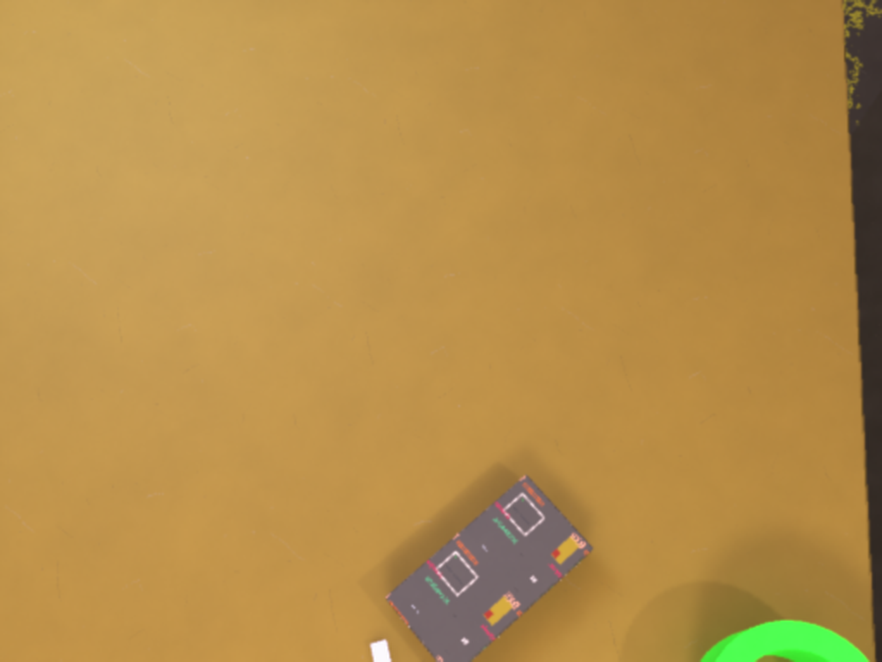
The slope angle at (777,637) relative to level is 0°.
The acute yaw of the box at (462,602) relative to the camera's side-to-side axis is 41°.
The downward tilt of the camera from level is 68°.
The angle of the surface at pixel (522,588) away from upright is 90°.
